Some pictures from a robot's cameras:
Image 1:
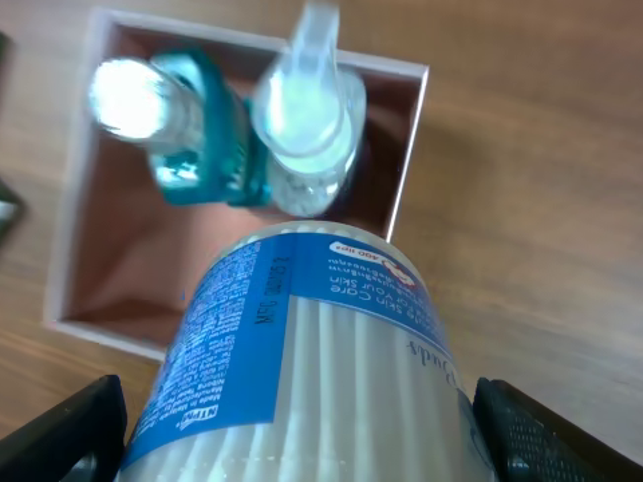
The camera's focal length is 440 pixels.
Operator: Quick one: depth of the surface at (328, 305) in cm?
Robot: 9.0 cm
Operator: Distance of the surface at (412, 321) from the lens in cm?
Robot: 9.3 cm
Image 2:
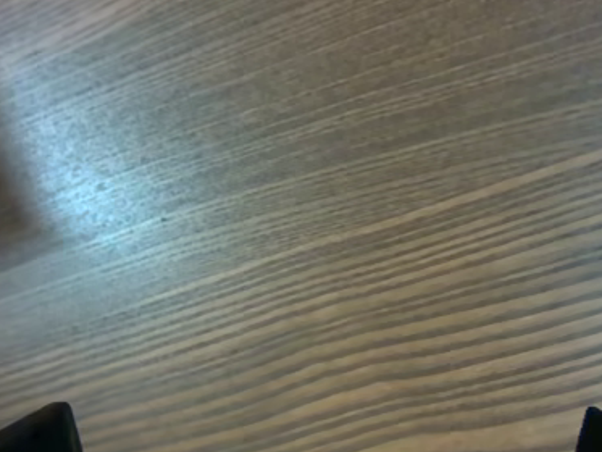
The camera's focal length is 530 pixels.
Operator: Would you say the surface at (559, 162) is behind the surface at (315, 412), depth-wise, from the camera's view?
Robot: nope
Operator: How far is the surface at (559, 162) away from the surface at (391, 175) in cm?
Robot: 6.8 cm
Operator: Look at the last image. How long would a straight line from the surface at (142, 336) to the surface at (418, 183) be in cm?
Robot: 15.4 cm
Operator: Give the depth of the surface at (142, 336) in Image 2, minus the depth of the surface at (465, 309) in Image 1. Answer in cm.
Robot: -6.4 cm
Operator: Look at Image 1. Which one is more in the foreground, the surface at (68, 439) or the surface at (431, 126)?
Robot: the surface at (68, 439)
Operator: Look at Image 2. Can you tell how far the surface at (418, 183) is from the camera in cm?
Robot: 22.0 cm
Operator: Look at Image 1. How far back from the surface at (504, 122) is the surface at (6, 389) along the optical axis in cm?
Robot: 4.9 cm
